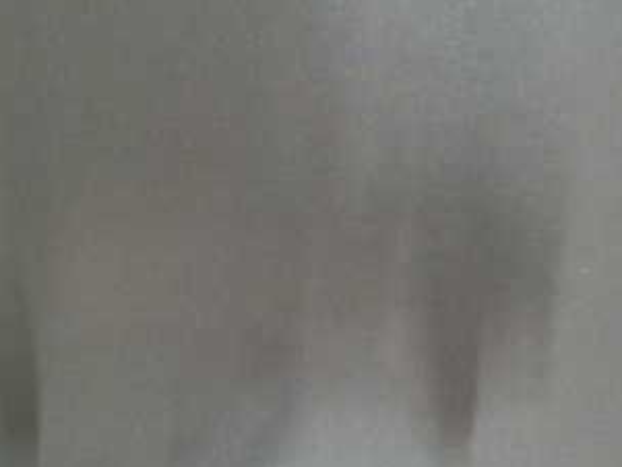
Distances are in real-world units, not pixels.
Question: how far between pixel (375, 147) and pixel (294, 449)
Answer in a sentence.
Answer: A straight line from pixel (375, 147) to pixel (294, 449) would be 6.4 centimeters long.

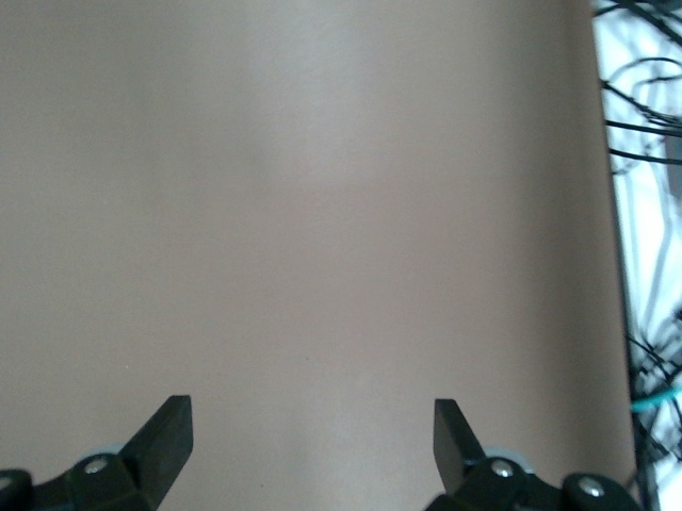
Question: how far between pixel (281, 221) and pixel (133, 363)
Answer in a sentence.
Answer: A straight line from pixel (281, 221) to pixel (133, 363) would be 19.3 centimeters long.

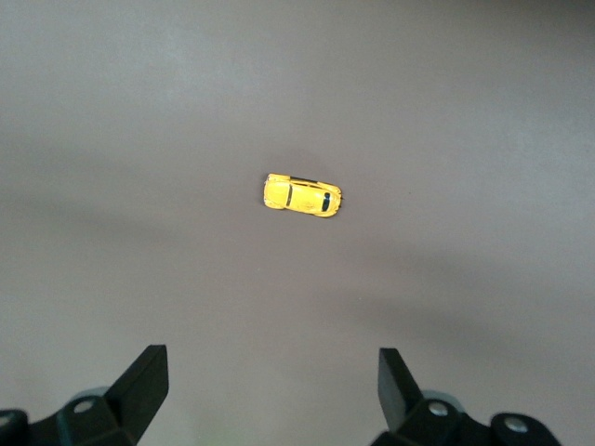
Question: how far between pixel (94, 130) and pixel (109, 206)
Answer in a sentence.
Answer: A straight line from pixel (94, 130) to pixel (109, 206) would be 11.1 centimeters long.

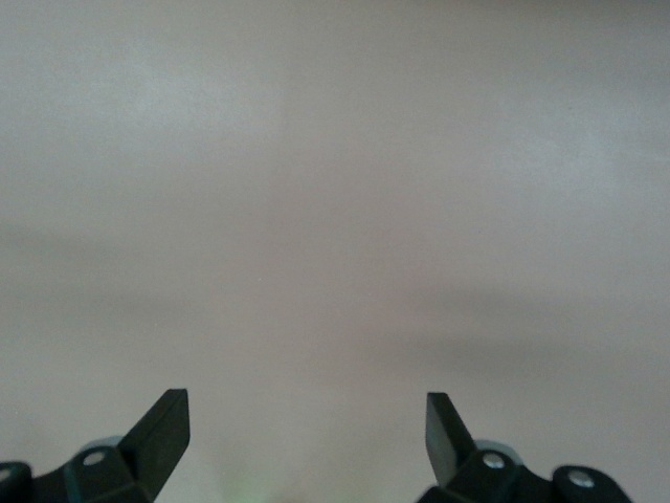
Question: how far between pixel (447, 365) and pixel (402, 240)
Answer in a sentence.
Answer: A straight line from pixel (447, 365) to pixel (402, 240) would be 19.8 centimeters long.

